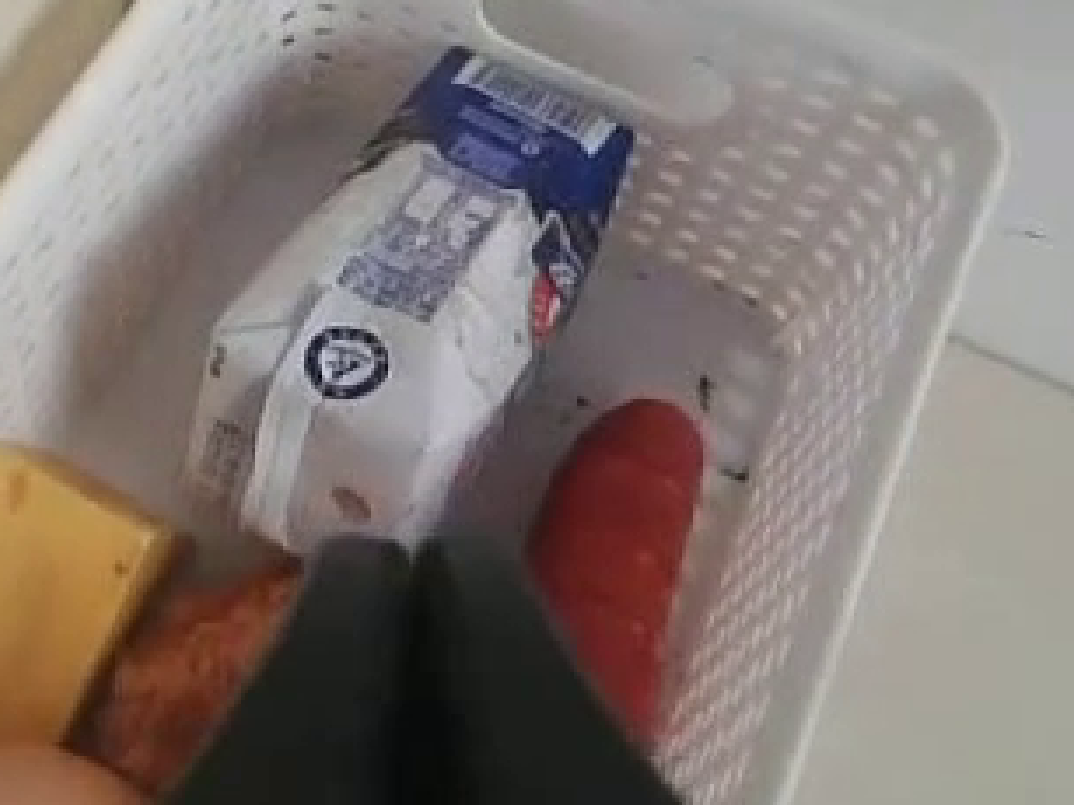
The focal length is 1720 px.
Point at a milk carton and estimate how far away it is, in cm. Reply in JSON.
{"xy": [376, 355], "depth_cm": 28.4}
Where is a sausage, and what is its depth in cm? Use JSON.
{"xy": [606, 540], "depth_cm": 31.4}
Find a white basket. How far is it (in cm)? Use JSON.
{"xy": [795, 232], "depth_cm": 34.8}
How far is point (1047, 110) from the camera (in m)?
0.31
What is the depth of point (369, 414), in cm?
27.8
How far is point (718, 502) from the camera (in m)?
0.35
